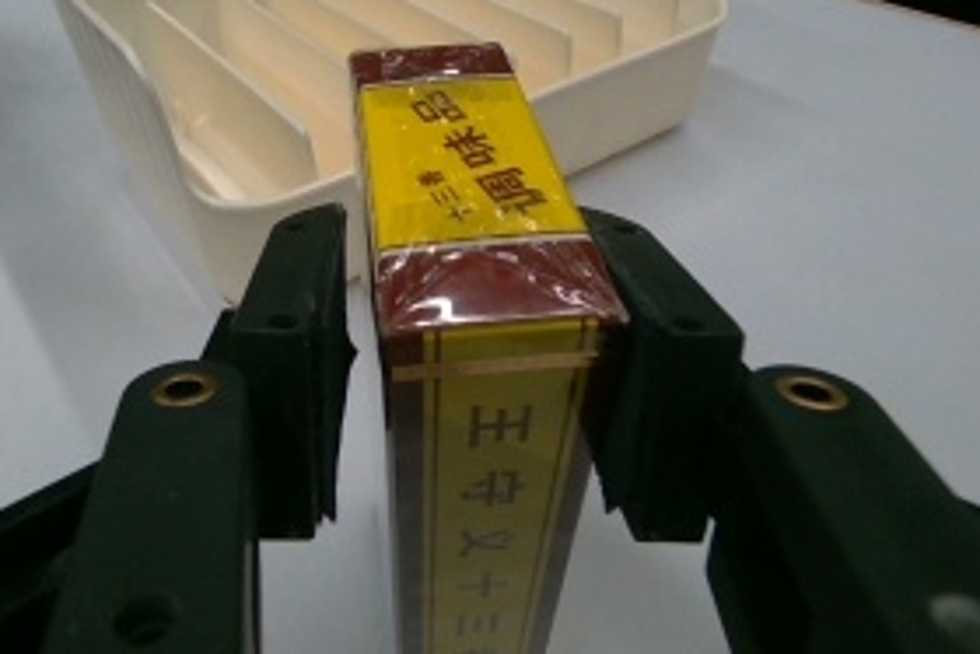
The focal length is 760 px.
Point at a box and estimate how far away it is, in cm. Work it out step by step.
Location: (498, 313)
Opposite edges: (382, 361), (612, 341)
Apparent span = √((612 − 382)² + (361 − 341)²) = 231 px
Physical span ≈ 2.2 cm
Depth = focal length × physical span / apparent span = 760 × 2.2 / 231 = 7.2 cm
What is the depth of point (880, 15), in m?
0.41
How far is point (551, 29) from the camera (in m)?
0.26
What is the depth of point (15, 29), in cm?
43.6
